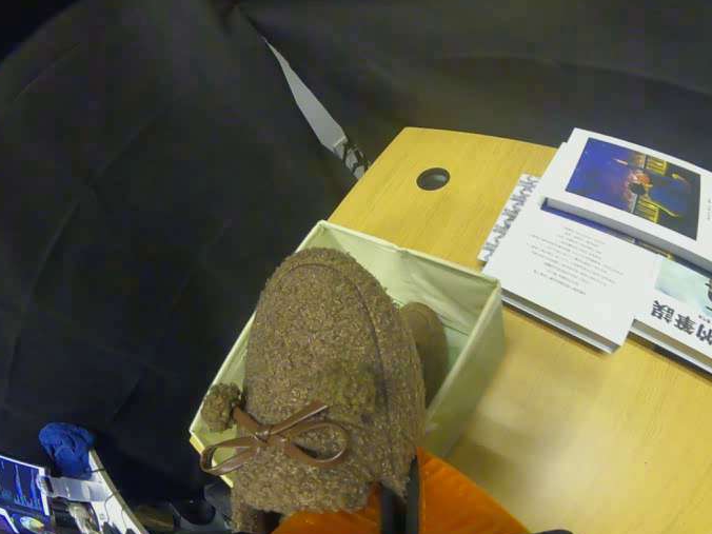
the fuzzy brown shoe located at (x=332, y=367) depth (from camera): 11.7 centimetres.
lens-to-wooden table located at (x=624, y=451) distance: 22.7 centimetres.
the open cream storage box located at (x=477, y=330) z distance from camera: 21.6 centimetres.
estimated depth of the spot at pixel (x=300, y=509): 8.3 centimetres.
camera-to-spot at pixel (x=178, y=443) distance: 91.2 centimetres.
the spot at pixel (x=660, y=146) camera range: 36.2 centimetres.
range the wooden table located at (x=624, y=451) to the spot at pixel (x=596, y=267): 23.1 centimetres.
